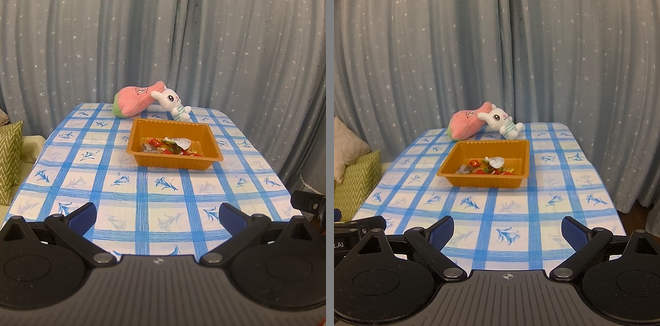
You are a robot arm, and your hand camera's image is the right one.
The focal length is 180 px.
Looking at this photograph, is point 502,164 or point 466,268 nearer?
point 466,268

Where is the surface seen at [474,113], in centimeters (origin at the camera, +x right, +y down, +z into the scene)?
(-10.1, -22.3, 82.3)

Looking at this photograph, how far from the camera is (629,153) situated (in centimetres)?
105.3

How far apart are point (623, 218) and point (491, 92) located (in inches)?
53.44

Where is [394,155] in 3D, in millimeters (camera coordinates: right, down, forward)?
(-776, -65, 1270)

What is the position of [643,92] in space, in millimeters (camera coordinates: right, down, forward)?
(876, -449, 821)

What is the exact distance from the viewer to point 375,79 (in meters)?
0.94

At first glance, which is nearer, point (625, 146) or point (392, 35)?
point (392, 35)

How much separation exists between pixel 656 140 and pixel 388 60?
5.728ft

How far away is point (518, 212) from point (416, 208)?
0.963ft

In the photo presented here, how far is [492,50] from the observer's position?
80.3cm

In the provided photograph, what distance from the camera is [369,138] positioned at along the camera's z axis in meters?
1.17

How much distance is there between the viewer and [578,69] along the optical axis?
2.796 ft

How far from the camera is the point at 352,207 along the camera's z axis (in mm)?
848

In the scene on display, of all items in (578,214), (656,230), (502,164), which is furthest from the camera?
(656,230)

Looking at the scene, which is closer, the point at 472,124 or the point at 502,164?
the point at 502,164

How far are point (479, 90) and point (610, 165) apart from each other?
3.377 feet

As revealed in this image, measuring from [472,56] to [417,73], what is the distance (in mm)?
331

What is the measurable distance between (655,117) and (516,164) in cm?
97.6

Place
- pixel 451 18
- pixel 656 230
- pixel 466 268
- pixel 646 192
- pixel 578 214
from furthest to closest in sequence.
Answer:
pixel 646 192
pixel 656 230
pixel 451 18
pixel 578 214
pixel 466 268

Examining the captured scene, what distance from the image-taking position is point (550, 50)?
32.95 inches

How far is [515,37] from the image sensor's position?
80.5 centimetres

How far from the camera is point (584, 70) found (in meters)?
0.84
